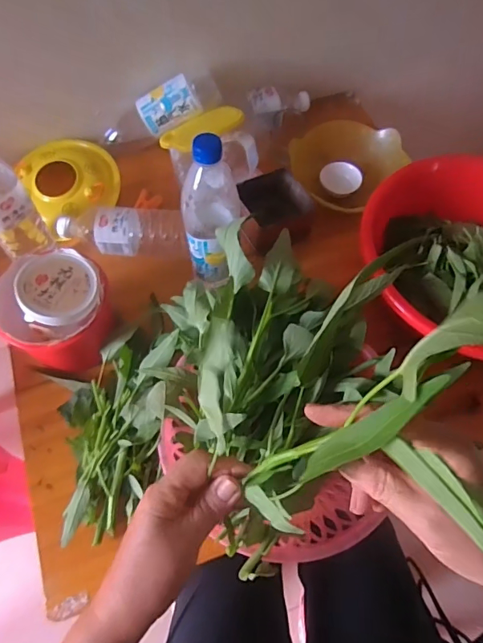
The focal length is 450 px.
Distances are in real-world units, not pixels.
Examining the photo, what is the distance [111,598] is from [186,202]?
1.211 ft

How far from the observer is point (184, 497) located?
32.6 centimetres

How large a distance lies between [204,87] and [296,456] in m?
0.595

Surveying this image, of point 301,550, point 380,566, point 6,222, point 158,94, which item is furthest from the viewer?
point 158,94

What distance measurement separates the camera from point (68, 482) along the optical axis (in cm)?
53.2

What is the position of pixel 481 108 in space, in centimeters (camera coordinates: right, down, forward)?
(61.6, -54.6, 115.7)

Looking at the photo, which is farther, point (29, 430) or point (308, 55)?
point (308, 55)

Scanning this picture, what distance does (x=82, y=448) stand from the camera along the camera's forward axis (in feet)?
1.686

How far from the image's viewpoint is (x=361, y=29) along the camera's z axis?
30.41 inches

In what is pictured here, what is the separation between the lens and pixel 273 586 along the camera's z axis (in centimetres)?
53.0

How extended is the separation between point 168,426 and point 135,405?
0.190 feet

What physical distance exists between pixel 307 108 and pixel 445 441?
678 millimetres

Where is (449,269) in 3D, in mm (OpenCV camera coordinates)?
(262, -65, 568)

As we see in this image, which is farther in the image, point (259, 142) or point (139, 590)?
point (259, 142)

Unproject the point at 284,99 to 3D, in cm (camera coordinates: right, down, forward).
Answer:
(7.8, -40.2, 81.6)

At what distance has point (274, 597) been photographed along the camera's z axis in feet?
1.720

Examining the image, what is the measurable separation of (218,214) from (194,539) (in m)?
0.350

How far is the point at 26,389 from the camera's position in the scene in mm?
573

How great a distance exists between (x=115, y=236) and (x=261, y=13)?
0.450 m

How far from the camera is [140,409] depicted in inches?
20.12

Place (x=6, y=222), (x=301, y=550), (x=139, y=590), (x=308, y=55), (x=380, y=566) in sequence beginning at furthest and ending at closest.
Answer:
(x=308, y=55) > (x=6, y=222) > (x=380, y=566) > (x=301, y=550) > (x=139, y=590)

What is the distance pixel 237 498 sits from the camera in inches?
12.90

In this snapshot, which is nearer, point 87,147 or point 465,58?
point 87,147
